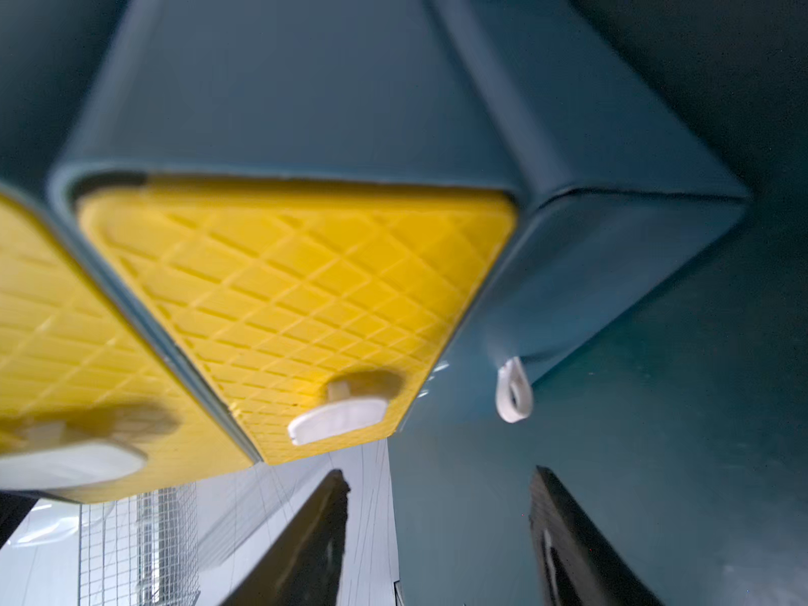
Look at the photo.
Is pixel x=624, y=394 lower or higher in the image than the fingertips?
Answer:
higher
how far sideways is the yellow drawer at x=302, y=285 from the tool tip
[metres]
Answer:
left: 0.026 metres
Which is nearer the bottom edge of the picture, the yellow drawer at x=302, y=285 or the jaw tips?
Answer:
the jaw tips
